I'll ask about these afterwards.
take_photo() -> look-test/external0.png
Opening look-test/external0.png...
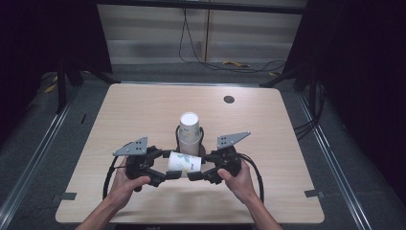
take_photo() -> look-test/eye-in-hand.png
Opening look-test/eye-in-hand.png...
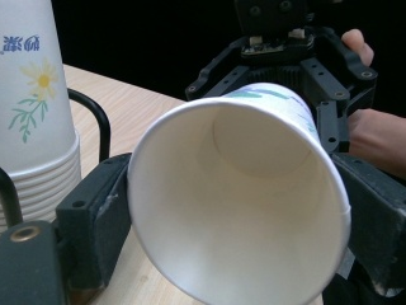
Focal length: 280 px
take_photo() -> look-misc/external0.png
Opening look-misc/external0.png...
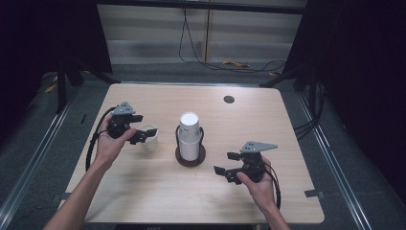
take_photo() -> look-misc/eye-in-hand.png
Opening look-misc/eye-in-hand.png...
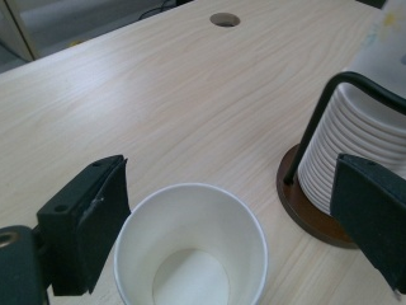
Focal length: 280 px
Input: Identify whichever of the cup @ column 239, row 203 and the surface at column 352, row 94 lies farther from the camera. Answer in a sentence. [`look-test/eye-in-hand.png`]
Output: The farther one is the surface at column 352, row 94.
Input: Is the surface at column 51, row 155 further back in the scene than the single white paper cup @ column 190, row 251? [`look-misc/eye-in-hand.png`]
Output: yes
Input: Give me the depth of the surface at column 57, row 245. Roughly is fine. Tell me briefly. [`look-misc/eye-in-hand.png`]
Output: Roughly 6 centimeters.
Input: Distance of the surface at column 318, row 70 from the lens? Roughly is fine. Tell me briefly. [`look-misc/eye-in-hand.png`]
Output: Around 37 centimeters.
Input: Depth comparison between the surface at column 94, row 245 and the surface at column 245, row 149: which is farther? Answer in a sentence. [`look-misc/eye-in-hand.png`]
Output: The surface at column 245, row 149 sits farther back.
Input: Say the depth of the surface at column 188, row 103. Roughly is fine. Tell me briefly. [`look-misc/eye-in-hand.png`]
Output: Somewhere near 31 centimeters.
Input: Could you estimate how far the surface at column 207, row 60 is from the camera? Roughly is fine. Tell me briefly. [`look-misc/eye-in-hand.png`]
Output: Looks like 37 centimeters.
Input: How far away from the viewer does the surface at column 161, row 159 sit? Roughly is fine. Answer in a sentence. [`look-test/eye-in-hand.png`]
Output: That's 9 centimeters.
